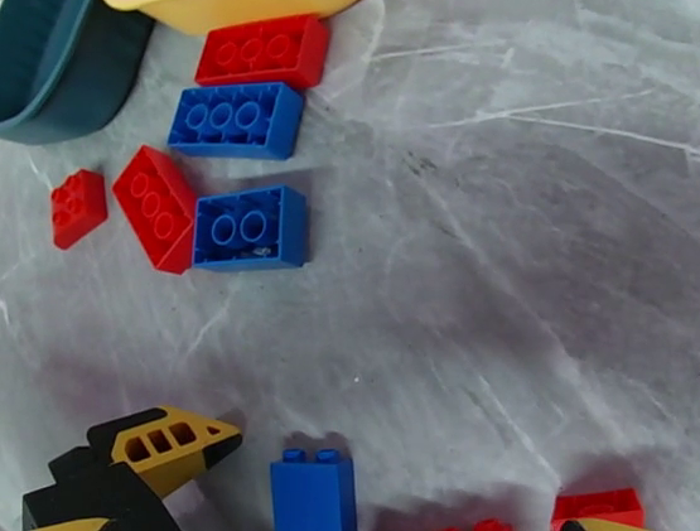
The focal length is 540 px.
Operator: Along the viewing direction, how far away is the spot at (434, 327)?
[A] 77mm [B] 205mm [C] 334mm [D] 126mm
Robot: [B]
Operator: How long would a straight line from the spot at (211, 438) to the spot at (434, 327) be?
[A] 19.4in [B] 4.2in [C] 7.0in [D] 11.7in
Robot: [B]
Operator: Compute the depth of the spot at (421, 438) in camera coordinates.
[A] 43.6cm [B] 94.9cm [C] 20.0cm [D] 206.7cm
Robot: [C]
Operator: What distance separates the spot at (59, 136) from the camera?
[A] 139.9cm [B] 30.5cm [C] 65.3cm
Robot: [B]
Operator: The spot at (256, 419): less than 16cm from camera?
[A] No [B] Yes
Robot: [A]
